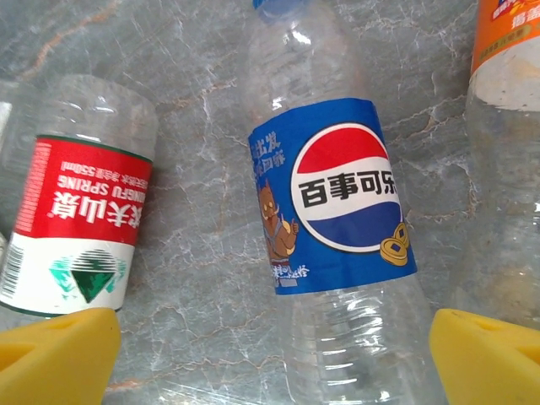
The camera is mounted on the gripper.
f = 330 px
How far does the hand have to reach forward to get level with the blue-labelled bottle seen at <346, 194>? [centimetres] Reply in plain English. For the fingertips to be even with the blue-labelled bottle seen at <346, 194>, the arm must advance 5 cm.
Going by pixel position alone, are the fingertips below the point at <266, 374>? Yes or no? No.
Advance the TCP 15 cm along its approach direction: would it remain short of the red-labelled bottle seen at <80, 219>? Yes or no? No.
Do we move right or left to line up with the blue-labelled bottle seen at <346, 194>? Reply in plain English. Aligning the TCP with the blue-labelled bottle seen at <346, 194> requires a shift to the right.
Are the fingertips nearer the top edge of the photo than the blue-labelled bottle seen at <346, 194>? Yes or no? No.
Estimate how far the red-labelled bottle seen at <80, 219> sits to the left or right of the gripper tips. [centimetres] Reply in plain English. The left-right offset of the red-labelled bottle seen at <80, 219> with respect to the end effector is 10 cm to the left.
